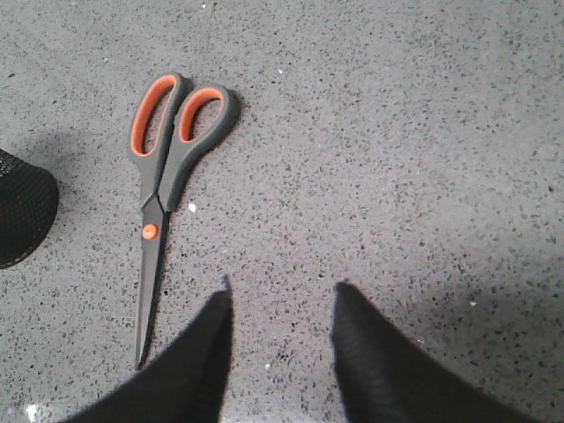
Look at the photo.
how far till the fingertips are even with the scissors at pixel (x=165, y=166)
179 millimeters
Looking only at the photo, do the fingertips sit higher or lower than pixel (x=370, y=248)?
lower
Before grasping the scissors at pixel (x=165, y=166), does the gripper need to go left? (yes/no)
yes
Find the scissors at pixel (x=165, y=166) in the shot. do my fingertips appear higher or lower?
lower
